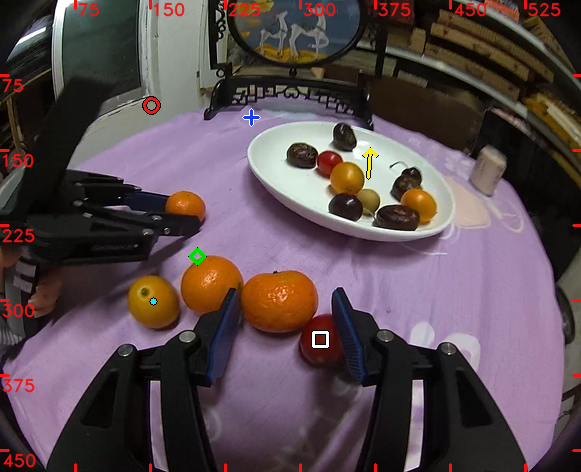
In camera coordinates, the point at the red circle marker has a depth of ninety-seven centimetres.
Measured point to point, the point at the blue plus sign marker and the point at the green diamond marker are thirty-nine centimetres apart.
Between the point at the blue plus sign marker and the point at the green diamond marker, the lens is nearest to the point at the green diamond marker.
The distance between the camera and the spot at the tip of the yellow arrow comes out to thirty-two centimetres.
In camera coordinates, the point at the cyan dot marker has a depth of eleven centimetres.
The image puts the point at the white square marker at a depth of eleven centimetres.
